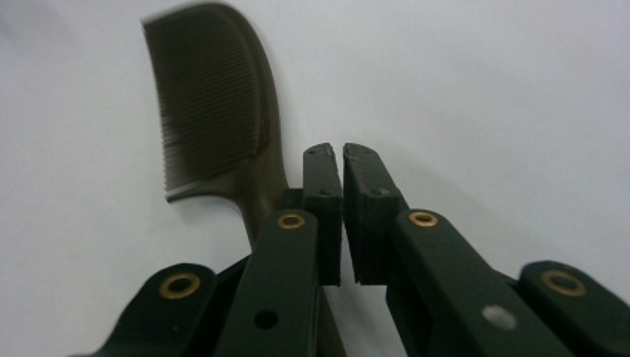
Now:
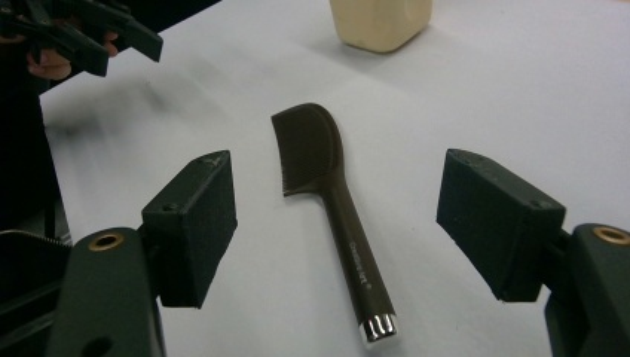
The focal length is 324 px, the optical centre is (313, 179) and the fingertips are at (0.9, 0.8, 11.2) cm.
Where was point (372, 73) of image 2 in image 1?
out of view
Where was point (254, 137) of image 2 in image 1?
[119, 71]
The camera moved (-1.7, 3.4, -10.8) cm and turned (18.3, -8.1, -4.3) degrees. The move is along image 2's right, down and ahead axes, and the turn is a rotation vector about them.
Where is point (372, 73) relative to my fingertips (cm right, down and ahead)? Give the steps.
Same point in image 1: out of view, so can't triangulate
Depth by eye: about 31.2 cm
Right of the camera = (x - centre x) * depth / focal length = (372 - 313) * 31.2 / 324 = 5.7 cm
Down from the camera = (y - centre y) * depth / focal length = (73 - 179) * 31.2 / 324 = -10.2 cm
Offset = (right, down, depth) - fingertips = (5.7, -10.2, 31.2) - (0.9, 0.8, 11.2) = (4.8, -11.0, 20.0) cm
Between the fingers? no
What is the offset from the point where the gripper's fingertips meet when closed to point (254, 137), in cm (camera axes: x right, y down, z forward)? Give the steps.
Same point in image 1: (119, 71)
Lens distortion: small
Corrected for the turn = (119, 71) rotated by (-18.3, 8.1, 4.3) degrees = (189, 171)
Shift in x = 189 - 254 = -65 px
Pixels from centre = 189 - 313 = -124 px
Depth = (focal length * move right - pixels from centre * move ahead) / shift = (324 * (-1.7) - (-124) * (-10.8)) / (-65) = (-550.8 - 1339.2) / (-65) = -1890 / (-65) = 29.1 cm
Right of the camera = (x - centre x) * depth / focal length = (254 - 313) * 29.1 / 324 = -5.3 cm
Down from the camera = (y - centre y) * depth / focal length = (137 - 179) * 29.1 / 324 = -3.8 cm
Offset = (right, down, depth) - fingertips = (-5.3, -3.8, 29.1) - (0.9, 0.8, 11.2) = (-6.2, -4.6, 17.9) cm
Between the fingers? no
